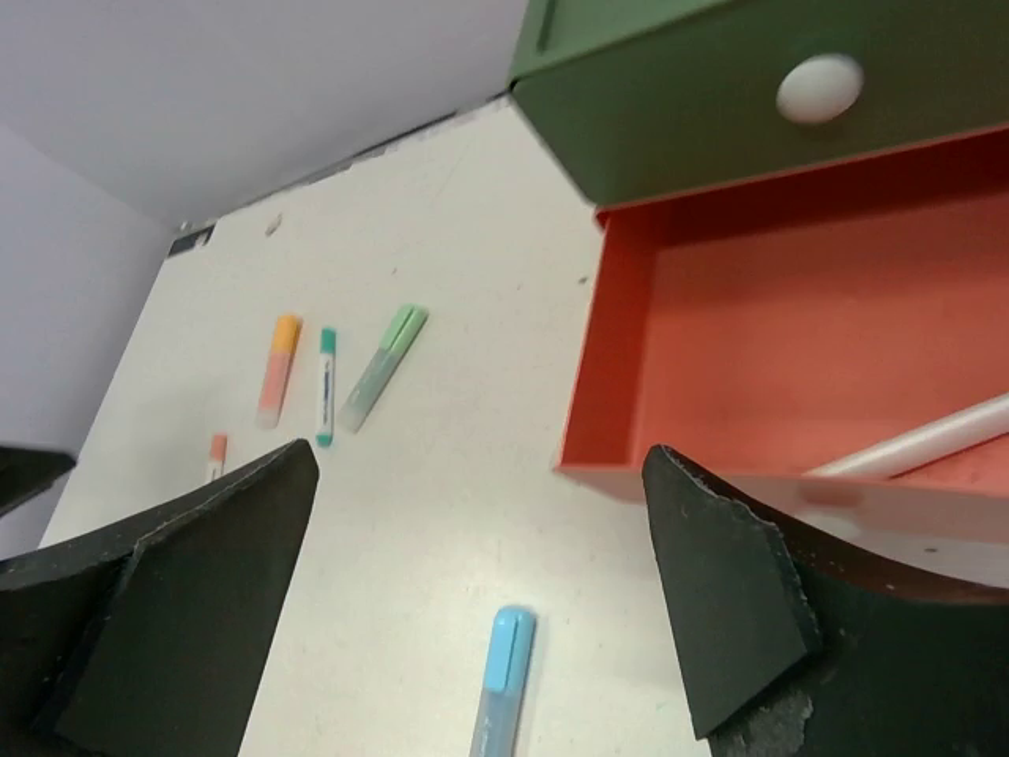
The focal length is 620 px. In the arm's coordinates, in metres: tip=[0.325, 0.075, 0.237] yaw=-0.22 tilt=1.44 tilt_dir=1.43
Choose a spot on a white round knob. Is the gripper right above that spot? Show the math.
White round knob: pixel (820, 87)
Going straight down, the gripper lands at: (727, 609)
Error right in the picture ≈ 0.098 m
Error up in the picture ≈ 0.103 m
Picture right, in the arm's axes = (cos(yaw), sin(yaw)) = (cos(-0.22), sin(-0.22)) = (0.976, -0.218)
Picture up, in the arm's axes = (-sin(yaw), cos(yaw)) = (0.218, 0.976)
Move = error right * picture right + error up * picture up = 0.098 * (0.976, -0.218) + 0.103 * (0.218, 0.976) = (0.118, 0.079) m
New position = tip + move = (0.325, 0.075) + (0.118, 0.079) = (0.443, 0.154) m
Distance to move = sqrt(0.118^2 + 0.079^2) = 0.142 m
Lined up (within 0.02 m)? 0.142 >= 0.02, so no
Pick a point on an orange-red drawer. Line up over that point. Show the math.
Orange-red drawer: pixel (741, 331)
Going straight down, the gripper lands at: (727, 609)
Error right in the picture ≈ 0.047 m
Error up in the picture ≈ 0.104 m
Picture right, in the arm's axes = (cos(yaw), sin(yaw)) = (cos(-0.22), sin(-0.22)) = (0.976, -0.218)
Picture up, in the arm's axes = (-sin(yaw), cos(yaw)) = (0.218, 0.976)
Move = error right * picture right + error up * picture up = 0.047 * (0.976, -0.218) + 0.104 * (0.218, 0.976) = (0.069, 0.091) m
New position = tip + move = (0.325, 0.075) + (0.069, 0.091) = (0.394, 0.166) m
Distance to move = sqrt(0.069^2 + 0.091^2) = 0.114 m
Lined up before moving (within 0.02 m)? 0.114 >= 0.02, so no
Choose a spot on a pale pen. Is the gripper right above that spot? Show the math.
Pale pen: pixel (923, 447)
Going straight down, the gripper lands at: (727, 609)
Error right in the picture ≈ 0.098 m
Error up in the picture ≈ 0.032 m
Picture right, in the arm's axes = (cos(yaw), sin(yaw)) = (cos(-0.22), sin(-0.22)) = (0.976, -0.218)
Picture up, in the arm's axes = (-sin(yaw), cos(yaw)) = (0.218, 0.976)
Move = error right * picture right + error up * picture up = 0.098 * (0.976, -0.218) + 0.032 * (0.218, 0.976) = (0.103, 0.010) m
New position = tip + move = (0.325, 0.075) + (0.103, 0.010) = (0.428, 0.085) m
Distance to move = sqrt(0.103^2 + 0.010^2) = 0.103 m
Lined up (within 0.02 m)? 0.103 >= 0.02, so no
